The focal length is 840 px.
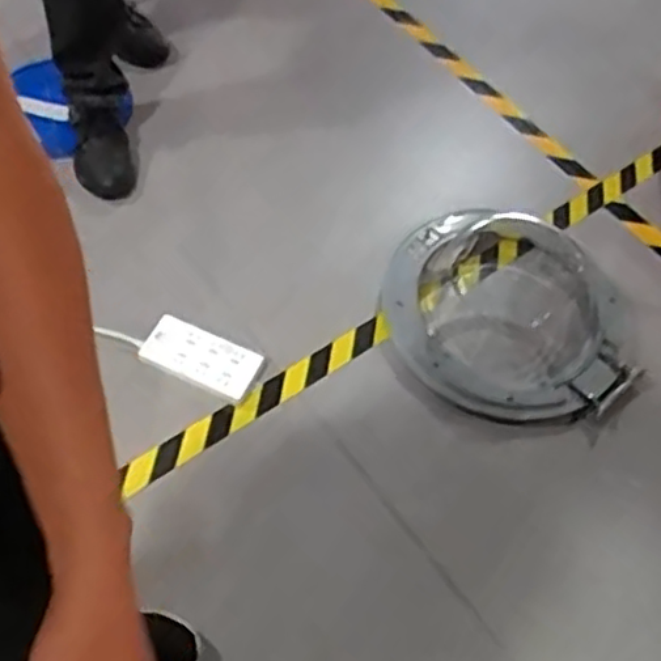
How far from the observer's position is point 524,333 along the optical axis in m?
1.54

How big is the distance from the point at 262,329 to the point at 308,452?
254 mm

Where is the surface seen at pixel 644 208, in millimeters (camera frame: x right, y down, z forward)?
(636, -247, 1707)

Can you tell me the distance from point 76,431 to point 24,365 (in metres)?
0.04

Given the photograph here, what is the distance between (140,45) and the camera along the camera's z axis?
173.5 cm

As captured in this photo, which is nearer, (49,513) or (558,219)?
(49,513)

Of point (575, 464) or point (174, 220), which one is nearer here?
point (575, 464)

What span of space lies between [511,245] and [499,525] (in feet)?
1.75

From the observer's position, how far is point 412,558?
1262mm

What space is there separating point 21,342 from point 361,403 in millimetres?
1021

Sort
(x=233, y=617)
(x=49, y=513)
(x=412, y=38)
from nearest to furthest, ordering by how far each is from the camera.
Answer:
(x=49, y=513) → (x=233, y=617) → (x=412, y=38)

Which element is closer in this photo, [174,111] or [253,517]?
[253,517]

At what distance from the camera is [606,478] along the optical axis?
131.9cm

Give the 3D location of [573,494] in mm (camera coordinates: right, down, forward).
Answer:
(374, 252, 1298)

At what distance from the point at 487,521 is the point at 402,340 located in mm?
329

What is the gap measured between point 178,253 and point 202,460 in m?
0.42

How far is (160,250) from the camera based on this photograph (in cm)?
154.4

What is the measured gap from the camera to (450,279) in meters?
1.46

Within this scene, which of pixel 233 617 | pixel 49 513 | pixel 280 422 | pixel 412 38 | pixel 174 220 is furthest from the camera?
pixel 412 38

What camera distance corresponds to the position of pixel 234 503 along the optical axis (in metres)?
1.30

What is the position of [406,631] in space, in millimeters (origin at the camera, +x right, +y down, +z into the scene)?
(109, 433, 1208)

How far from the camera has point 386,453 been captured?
1.35 m

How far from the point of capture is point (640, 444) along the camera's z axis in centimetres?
135.0
